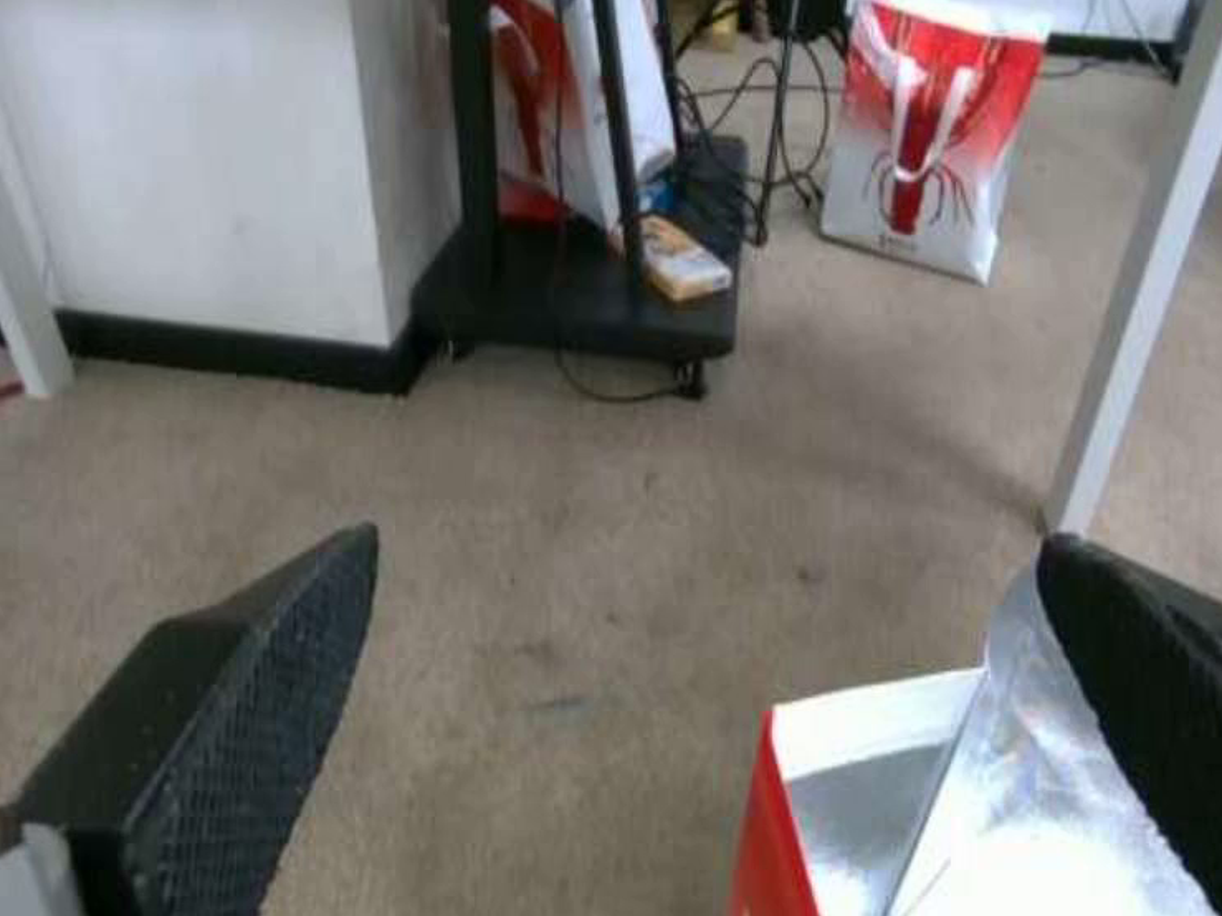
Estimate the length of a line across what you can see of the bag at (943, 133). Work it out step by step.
Actual size ≈ 26.4 cm
Opposite edges: (842, 109), (1010, 149)
Size in the image = √((1010 - 842)² + (149 - 109)²) = 173 px
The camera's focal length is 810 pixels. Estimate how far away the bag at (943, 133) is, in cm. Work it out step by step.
Depth = focal length · actual size / size in the image = 810 · 26.4 / 173 = 123.6 cm
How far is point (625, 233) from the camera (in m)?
1.014
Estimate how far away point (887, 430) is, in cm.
101.1
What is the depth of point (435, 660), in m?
0.718
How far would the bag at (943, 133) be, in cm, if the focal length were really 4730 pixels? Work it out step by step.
Depth = focal length · actual size / size in the image = 4730 · 26.4 / 173 = 721.8 cm
